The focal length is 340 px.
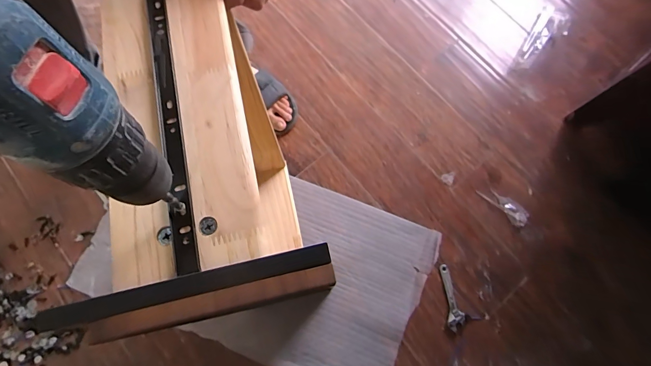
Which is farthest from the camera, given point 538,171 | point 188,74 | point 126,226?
point 538,171

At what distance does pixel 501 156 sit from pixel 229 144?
75.8cm

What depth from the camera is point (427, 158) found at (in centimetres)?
85.2

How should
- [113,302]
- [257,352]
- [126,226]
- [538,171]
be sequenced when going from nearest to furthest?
[113,302] → [126,226] → [257,352] → [538,171]

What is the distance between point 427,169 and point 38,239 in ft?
3.091

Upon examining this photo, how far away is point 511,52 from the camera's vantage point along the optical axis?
0.914 m

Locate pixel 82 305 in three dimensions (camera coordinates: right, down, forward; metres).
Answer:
(-0.169, 0.086, 0.236)

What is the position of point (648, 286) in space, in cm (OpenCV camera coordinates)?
(72.8, 23.3, 76.4)

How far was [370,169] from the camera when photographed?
2.779ft

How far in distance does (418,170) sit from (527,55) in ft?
1.420

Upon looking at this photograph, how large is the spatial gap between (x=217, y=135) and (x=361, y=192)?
575mm

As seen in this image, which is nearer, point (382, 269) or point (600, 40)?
point (382, 269)

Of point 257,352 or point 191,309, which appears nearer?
point 191,309

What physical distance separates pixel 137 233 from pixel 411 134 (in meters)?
0.722

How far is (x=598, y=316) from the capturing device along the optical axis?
28.98 inches

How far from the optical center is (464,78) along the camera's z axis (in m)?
0.916

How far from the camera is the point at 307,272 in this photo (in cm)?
24.4

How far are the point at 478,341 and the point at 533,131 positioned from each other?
1.746ft

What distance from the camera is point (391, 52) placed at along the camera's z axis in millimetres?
925

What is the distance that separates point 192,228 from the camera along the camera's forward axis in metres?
0.261

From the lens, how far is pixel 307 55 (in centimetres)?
91.8

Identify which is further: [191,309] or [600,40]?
[600,40]

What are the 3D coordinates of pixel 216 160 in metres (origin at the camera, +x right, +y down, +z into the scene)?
(-0.090, -0.018, 0.280)
